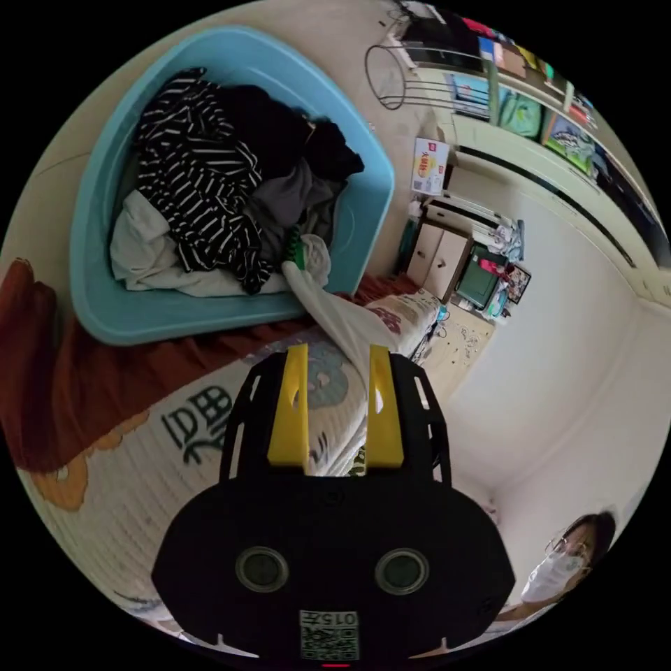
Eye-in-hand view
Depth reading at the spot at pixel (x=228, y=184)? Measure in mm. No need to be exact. About 189 mm
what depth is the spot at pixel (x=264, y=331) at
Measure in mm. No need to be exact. About 284 mm
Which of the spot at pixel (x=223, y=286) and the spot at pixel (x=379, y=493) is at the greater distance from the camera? The spot at pixel (x=223, y=286)
